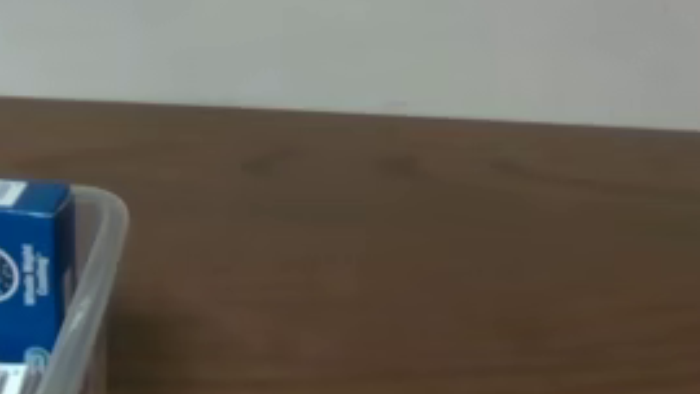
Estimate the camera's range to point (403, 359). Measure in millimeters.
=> 380 mm
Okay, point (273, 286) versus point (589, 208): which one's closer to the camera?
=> point (273, 286)
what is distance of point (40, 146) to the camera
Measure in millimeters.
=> 524 mm
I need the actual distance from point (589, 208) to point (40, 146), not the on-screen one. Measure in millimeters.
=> 345 mm
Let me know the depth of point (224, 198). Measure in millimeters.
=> 491 mm
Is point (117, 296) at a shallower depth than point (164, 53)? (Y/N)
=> Y
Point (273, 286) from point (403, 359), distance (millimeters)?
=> 78 mm
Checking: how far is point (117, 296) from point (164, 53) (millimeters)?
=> 243 mm
